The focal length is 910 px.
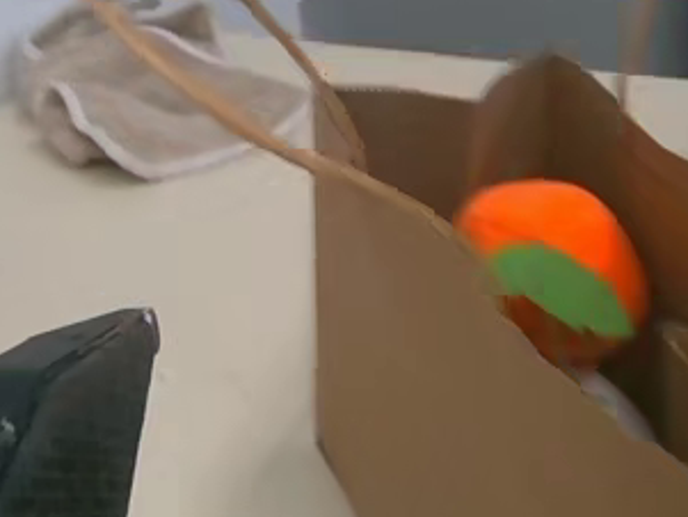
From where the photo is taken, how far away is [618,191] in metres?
0.26

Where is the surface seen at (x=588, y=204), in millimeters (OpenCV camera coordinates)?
(68, -15, 246)

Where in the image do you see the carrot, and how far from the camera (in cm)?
(547, 268), 23.4 cm

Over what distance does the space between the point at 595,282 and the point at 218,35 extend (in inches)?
23.74

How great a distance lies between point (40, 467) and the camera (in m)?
0.07

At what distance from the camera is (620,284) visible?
23.5 centimetres

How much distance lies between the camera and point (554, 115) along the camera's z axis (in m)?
0.28

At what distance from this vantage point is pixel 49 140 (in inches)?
25.51

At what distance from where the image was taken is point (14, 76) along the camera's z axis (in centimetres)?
71.6

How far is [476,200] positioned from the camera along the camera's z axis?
0.26 meters

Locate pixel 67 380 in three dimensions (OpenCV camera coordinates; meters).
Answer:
(-0.023, 0.010, 0.078)

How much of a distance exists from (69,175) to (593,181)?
0.42m

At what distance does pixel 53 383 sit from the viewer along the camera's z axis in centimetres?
7.6
